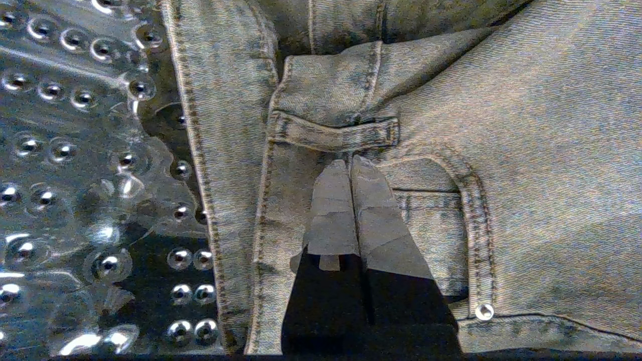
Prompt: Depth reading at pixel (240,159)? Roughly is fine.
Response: 14 cm

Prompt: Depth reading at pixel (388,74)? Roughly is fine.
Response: 13 cm

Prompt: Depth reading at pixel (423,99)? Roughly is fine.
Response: 14 cm

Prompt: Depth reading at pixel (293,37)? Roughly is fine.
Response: 18 cm

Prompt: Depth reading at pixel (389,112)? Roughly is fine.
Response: 14 cm

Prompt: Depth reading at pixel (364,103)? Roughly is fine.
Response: 14 cm

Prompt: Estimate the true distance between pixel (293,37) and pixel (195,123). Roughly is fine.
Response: 8 cm

